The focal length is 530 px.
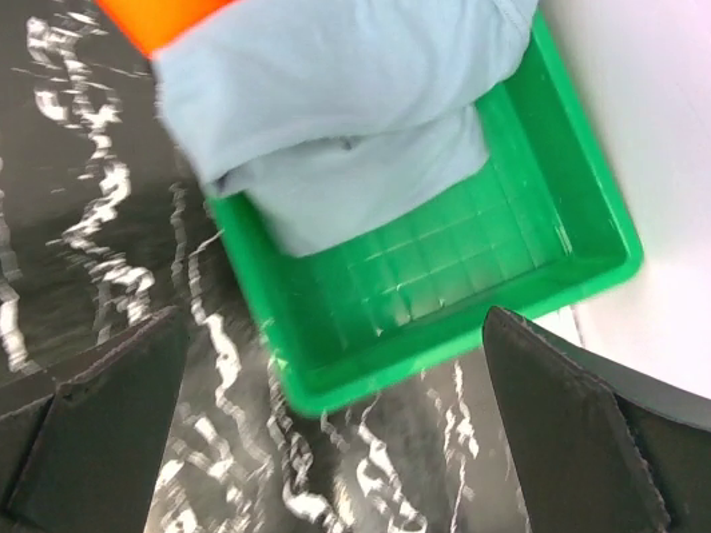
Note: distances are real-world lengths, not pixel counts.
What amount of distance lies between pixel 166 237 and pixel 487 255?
0.237 metres

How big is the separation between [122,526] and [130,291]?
11.49 inches

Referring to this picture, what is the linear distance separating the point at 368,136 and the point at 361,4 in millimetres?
76

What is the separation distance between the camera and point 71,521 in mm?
86

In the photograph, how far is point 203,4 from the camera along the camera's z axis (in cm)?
30.2

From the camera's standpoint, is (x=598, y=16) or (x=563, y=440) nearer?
(x=563, y=440)

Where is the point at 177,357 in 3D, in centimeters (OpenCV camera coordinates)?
(-4.8, 2.4, 14.0)

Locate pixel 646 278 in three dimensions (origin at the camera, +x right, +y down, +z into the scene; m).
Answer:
(0.190, 0.008, 0.347)

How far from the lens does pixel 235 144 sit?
0.253 meters

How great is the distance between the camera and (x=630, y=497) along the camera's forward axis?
0.079 meters

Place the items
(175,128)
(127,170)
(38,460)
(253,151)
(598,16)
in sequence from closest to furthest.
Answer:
(38,460), (253,151), (175,128), (598,16), (127,170)

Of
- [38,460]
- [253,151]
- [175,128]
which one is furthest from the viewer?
[175,128]

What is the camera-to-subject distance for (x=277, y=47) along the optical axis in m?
0.279

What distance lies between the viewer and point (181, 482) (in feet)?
1.223

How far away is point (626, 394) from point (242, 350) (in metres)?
0.321

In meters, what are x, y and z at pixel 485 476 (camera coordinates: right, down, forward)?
(0.097, 0.156, 0.394)

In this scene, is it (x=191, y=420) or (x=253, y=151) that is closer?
(x=253, y=151)

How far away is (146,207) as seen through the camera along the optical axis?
0.375 meters

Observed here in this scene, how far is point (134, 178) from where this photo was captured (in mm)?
374

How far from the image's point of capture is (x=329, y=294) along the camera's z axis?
15.13 inches

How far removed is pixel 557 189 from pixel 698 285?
116 mm

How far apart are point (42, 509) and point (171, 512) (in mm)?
336

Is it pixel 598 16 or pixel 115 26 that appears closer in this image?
pixel 598 16
